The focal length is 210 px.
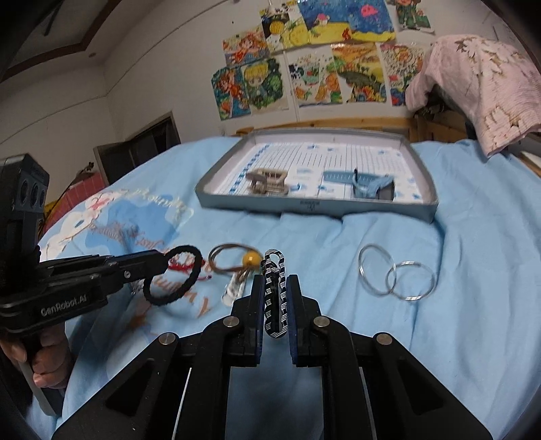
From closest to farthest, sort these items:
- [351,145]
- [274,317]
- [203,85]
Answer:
[274,317]
[351,145]
[203,85]

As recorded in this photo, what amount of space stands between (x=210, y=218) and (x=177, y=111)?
1.563m

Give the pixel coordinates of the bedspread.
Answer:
(473, 237)

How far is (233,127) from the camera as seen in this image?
128.1 cm

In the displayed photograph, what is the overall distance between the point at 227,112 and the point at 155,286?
1.365 metres

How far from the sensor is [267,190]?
290 millimetres

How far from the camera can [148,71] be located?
120.7 centimetres

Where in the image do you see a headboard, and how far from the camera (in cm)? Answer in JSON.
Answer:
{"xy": [338, 124], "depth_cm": 99.2}

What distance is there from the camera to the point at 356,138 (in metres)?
0.388

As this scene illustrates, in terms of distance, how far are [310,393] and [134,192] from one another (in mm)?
445

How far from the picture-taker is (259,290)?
101 mm

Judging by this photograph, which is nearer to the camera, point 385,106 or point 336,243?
point 336,243

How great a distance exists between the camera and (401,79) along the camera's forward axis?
2.375 ft

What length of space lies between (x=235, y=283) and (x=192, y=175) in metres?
0.285

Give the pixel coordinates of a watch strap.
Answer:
[363, 184]

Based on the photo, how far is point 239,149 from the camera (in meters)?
0.424

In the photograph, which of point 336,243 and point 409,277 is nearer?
point 409,277

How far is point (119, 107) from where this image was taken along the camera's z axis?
1.558 metres

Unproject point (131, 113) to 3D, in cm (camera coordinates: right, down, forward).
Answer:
(-146.1, -119.3, 154.6)

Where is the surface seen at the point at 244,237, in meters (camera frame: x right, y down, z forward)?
(-0.032, 0.011, 0.246)
